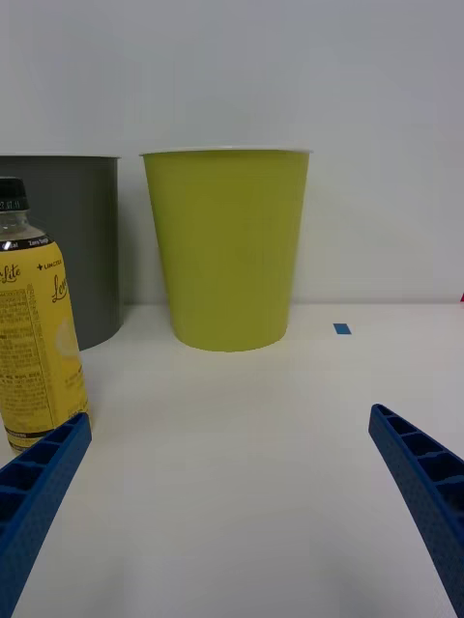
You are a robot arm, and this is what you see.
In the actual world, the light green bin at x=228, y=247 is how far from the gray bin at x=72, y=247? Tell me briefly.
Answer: The distance is about 6.8 inches.
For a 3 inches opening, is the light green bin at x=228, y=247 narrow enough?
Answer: No.
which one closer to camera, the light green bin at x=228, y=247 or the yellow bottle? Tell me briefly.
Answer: Closer: the yellow bottle
